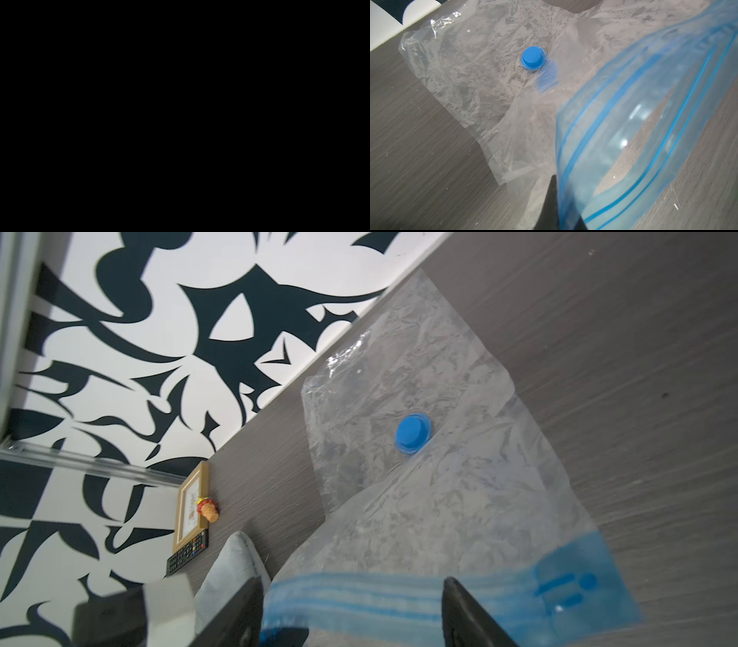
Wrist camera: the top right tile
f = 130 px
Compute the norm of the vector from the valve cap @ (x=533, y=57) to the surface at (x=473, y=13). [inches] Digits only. 7.8
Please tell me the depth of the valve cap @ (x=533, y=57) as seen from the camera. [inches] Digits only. 9.5
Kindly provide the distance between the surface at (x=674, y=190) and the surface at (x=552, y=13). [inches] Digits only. 15.5
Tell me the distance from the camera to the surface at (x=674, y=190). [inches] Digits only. 8.1
